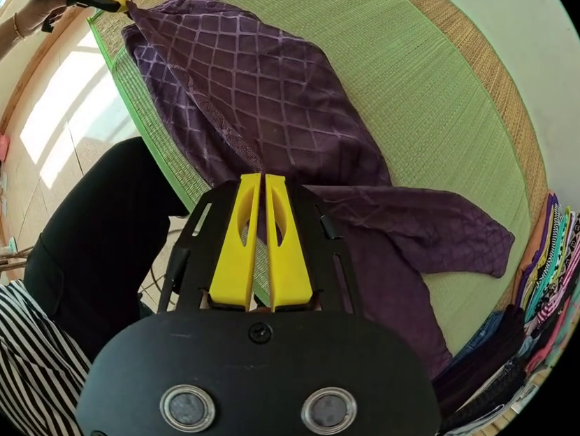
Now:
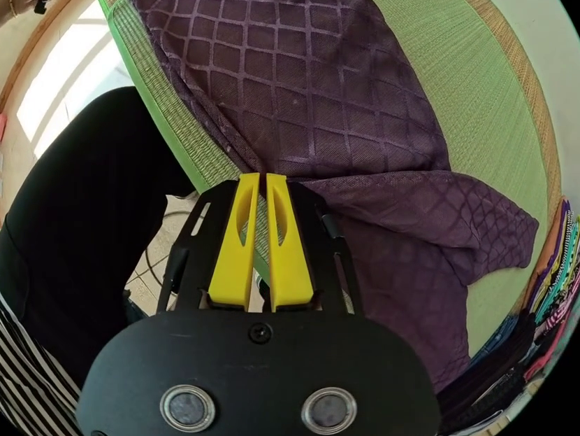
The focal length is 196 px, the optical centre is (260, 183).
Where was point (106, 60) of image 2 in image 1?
[106, 90]
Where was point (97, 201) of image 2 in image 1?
[119, 224]
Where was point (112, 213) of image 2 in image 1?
[130, 232]
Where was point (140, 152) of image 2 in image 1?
[149, 188]
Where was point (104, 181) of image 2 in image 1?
[124, 209]
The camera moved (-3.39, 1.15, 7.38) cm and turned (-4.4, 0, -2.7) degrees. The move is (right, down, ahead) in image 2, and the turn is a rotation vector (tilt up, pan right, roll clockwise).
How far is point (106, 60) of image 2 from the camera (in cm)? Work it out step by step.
Same point in image 1: (106, 90)
Lens distortion: too large to triangulate
Estimated depth ≈ 73.1 cm
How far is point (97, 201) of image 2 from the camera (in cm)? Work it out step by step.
Same point in image 1: (119, 224)
Lens distortion: too large to triangulate
Estimated depth ≈ 15.2 cm
